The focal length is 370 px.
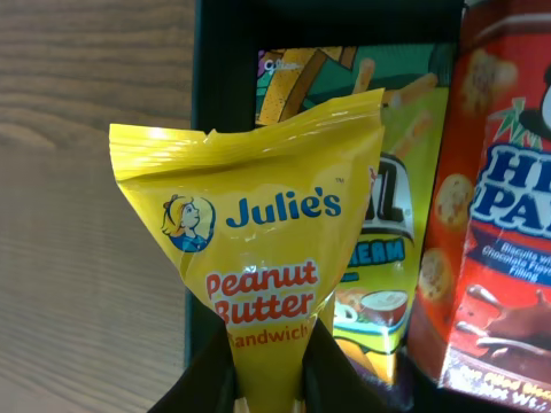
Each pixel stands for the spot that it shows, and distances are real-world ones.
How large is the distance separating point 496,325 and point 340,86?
0.102m

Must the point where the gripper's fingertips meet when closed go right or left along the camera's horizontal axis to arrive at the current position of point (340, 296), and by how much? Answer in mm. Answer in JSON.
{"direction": "right", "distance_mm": 28}

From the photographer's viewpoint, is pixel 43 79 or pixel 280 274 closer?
pixel 280 274

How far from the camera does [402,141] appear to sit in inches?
5.46

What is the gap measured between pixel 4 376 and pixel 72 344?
0.081m

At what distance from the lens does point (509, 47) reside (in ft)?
0.389

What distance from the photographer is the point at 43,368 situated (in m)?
0.261

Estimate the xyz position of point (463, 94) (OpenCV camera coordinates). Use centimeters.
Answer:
(6.5, -3.9, 13.1)

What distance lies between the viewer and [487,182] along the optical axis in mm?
123

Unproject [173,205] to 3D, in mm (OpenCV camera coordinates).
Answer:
(-22, 0, 78)

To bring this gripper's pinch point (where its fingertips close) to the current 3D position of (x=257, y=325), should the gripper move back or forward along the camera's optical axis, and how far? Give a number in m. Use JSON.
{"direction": "back", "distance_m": 0.019}

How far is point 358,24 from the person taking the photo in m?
0.153

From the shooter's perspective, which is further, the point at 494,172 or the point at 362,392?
the point at 494,172

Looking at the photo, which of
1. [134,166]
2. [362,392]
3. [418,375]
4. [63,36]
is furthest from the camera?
[63,36]

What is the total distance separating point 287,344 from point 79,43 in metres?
0.232

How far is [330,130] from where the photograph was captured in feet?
0.284

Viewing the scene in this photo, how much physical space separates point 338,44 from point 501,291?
0.357 feet

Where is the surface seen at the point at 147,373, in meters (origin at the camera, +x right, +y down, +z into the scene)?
(-0.081, 0.105, 0.232)

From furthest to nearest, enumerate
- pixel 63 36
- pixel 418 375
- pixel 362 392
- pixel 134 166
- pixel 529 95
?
1. pixel 63 36
2. pixel 418 375
3. pixel 529 95
4. pixel 134 166
5. pixel 362 392

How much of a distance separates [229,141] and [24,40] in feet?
0.786

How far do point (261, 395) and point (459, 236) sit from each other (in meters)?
0.089

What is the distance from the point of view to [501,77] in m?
0.120

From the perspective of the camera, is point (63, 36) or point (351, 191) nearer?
point (351, 191)

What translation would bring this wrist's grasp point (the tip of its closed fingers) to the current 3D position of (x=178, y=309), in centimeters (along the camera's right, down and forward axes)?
(-5.5, 2.7, 12.5)

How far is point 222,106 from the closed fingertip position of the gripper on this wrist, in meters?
0.082

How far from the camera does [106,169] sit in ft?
0.744

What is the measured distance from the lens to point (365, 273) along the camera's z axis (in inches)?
5.63
